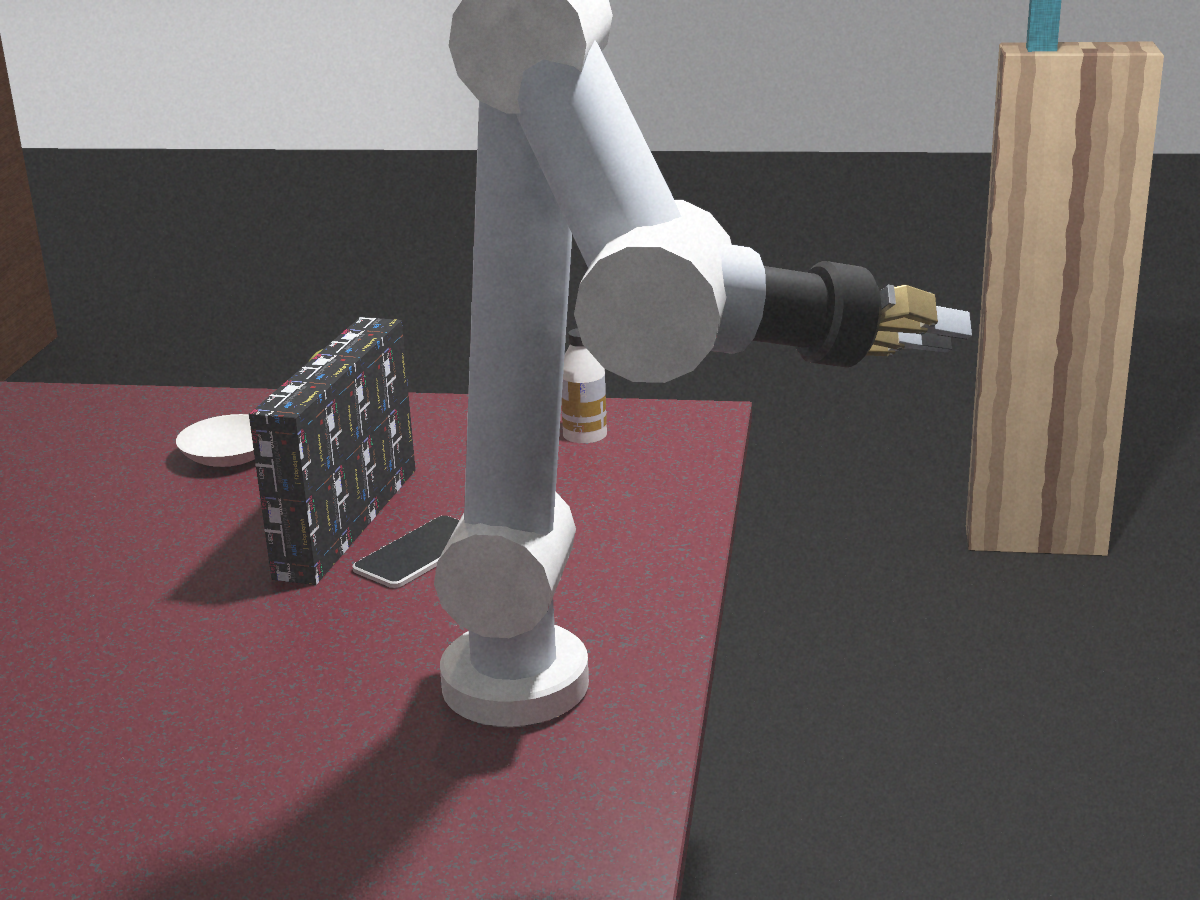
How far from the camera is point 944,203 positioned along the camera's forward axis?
18.582 ft

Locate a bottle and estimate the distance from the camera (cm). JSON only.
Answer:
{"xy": [583, 394], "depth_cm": 201.0}

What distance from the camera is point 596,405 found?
202.2 cm

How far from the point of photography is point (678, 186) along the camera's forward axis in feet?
19.569

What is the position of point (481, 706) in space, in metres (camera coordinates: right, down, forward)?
(-0.108, 0.233, 1.481)

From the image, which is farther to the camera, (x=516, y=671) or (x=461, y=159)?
(x=461, y=159)

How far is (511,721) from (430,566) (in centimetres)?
31.7

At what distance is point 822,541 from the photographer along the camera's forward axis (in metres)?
3.494

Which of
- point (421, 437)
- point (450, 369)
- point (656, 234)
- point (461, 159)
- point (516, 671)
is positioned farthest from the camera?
point (461, 159)

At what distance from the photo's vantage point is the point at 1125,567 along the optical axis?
335.0 cm

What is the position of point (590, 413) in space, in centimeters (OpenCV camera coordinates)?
(-1.2, -4.5, 202.3)

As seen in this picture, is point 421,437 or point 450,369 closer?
point 421,437

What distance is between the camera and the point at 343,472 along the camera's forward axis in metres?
1.779

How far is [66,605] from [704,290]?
89.2cm

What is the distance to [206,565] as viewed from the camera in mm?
1786

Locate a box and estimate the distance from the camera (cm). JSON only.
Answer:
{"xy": [333, 448], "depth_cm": 174.8}

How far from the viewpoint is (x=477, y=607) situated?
144.9cm

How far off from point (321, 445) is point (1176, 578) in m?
2.172

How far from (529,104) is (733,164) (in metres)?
5.072
